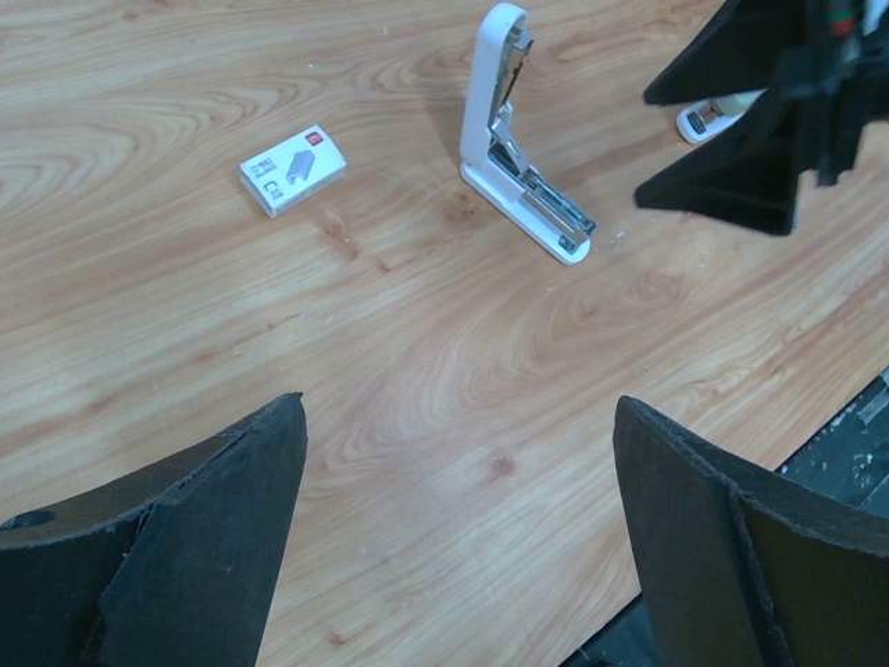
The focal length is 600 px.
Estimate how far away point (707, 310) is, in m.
0.46
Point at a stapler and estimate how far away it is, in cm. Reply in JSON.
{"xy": [500, 174], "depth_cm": 38.5}
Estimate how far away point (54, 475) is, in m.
0.28
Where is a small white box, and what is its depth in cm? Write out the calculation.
Pixel: (300, 166)
Opposite edges: (253, 193), (334, 144)
Size in the image = √((334 - 253)² + (193 - 144)²) = 95 px
Actual size ≈ 5.6 cm
Distance = focal length · actual size / size in the image = 600 · 5.6 / 95 = 35.4 cm
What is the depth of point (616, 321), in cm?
42.7
